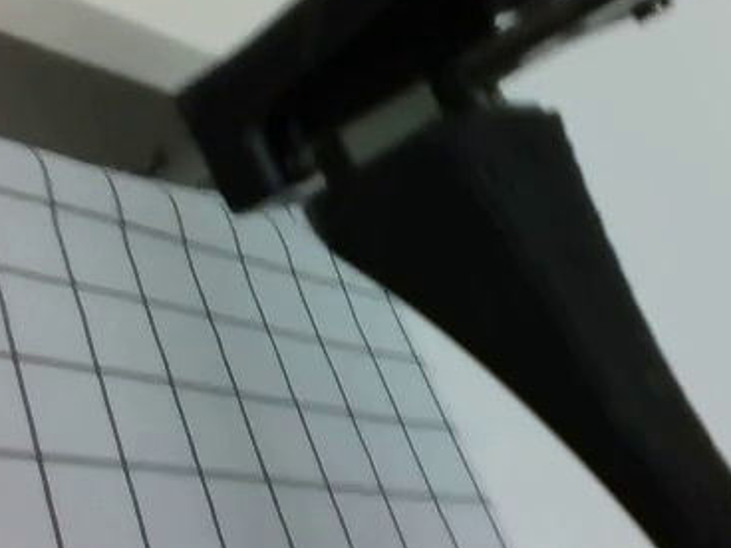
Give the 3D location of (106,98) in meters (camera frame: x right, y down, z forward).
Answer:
(-0.162, -0.110, 0.755)

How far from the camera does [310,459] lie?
2.040ft

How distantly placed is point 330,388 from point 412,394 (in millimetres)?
71

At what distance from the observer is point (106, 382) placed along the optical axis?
553mm

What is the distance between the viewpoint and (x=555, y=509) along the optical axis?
657mm

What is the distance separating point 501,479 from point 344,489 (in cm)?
10.8

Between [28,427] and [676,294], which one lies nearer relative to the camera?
[28,427]

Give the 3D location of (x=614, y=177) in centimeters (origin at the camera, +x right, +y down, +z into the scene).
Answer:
(13.7, -5.3, 66.1)

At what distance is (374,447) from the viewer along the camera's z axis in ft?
2.186

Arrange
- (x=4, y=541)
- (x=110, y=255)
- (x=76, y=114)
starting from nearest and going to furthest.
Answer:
(x=4, y=541) → (x=110, y=255) → (x=76, y=114)

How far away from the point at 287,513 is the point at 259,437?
4.4 cm

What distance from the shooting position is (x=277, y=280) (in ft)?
2.309

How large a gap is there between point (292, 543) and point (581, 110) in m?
0.295

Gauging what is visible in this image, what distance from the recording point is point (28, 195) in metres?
0.598

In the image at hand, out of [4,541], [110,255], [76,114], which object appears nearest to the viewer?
[4,541]

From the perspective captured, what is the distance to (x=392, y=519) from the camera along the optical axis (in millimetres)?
637

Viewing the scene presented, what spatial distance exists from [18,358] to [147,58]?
0.864 ft

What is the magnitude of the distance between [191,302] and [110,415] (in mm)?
109

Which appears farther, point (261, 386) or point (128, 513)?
point (261, 386)

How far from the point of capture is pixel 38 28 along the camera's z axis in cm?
68.0

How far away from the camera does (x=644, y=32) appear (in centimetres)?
66.3

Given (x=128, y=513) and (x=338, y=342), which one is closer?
(x=128, y=513)

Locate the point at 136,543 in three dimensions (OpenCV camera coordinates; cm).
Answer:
(-9.5, 11.2, 49.9)
